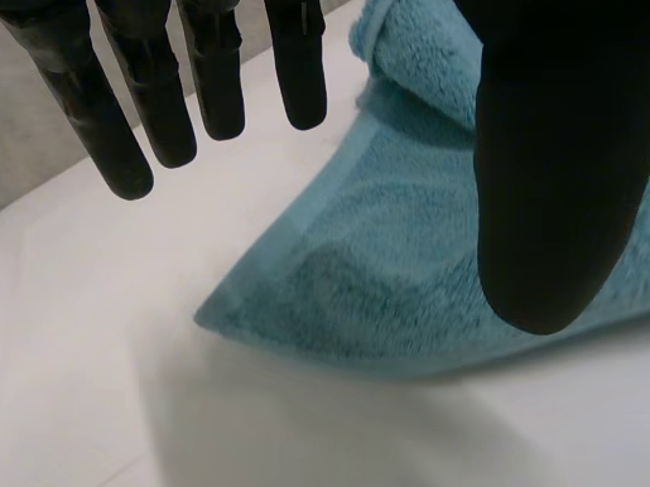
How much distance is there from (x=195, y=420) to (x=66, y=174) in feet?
1.684

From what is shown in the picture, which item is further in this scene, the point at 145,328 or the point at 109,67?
the point at 109,67

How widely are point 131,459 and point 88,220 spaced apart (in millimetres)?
292

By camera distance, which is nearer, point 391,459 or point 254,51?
point 391,459

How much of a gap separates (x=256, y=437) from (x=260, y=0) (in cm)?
62.7

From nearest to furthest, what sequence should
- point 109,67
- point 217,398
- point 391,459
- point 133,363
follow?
1. point 391,459
2. point 217,398
3. point 133,363
4. point 109,67

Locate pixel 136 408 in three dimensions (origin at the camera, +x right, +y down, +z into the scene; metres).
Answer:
(-0.084, 0.073, 0.214)

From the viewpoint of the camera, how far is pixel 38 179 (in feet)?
2.019

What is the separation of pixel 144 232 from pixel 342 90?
0.205 meters

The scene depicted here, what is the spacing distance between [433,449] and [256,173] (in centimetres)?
24.8

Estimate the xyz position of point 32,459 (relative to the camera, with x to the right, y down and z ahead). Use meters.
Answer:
(-0.134, 0.099, 0.215)

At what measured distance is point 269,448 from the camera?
174mm

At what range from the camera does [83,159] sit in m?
0.628

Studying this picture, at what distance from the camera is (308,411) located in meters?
0.182

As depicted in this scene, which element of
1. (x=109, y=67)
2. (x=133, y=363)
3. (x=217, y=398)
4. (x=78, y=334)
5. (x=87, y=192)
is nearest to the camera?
(x=217, y=398)

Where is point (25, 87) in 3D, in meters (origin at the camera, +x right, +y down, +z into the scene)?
(-0.356, -0.186, 0.576)

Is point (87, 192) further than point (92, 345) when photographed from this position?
Yes

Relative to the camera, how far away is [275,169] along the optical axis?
351 mm

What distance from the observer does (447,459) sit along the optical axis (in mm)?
153

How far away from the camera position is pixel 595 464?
0.138 metres

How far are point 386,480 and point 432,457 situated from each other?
16 millimetres

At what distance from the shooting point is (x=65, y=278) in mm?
353

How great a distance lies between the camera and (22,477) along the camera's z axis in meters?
0.209
